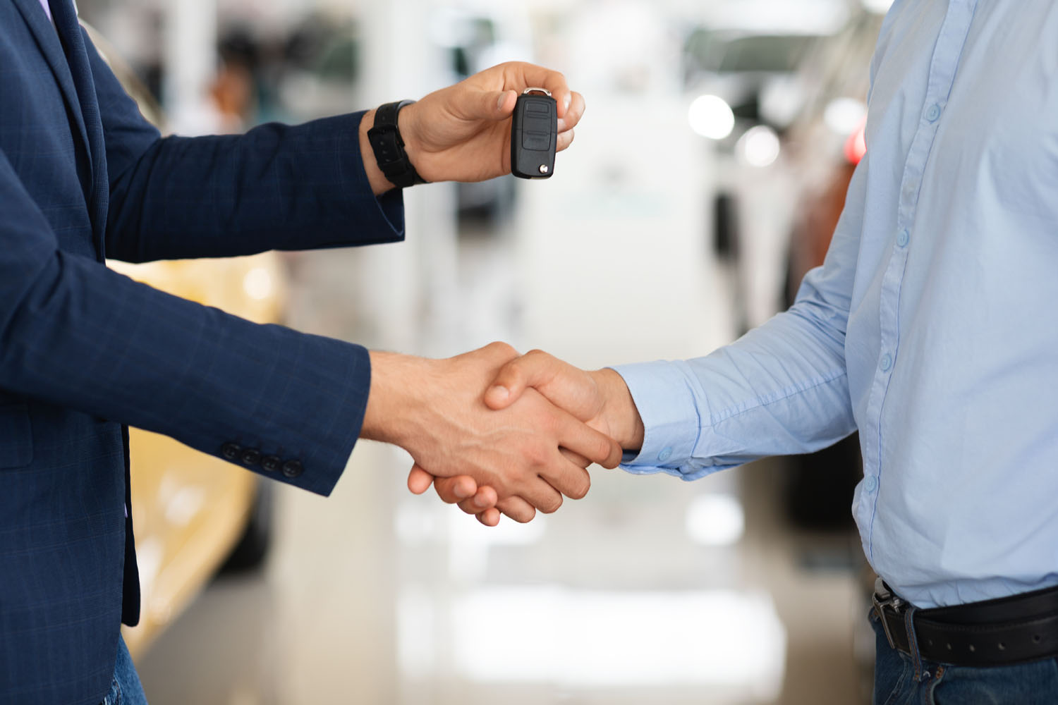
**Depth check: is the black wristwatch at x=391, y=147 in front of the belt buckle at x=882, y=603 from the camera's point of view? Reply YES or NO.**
NO

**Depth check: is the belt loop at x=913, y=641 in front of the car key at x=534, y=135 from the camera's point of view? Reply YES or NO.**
YES

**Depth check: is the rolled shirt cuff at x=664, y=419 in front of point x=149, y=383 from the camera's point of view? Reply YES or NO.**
NO

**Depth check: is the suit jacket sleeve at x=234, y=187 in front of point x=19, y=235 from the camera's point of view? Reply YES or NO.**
NO

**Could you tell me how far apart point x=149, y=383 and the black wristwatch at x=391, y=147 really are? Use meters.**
That's roughly 0.387 meters.

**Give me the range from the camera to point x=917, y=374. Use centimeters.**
100.1 centimeters from the camera.

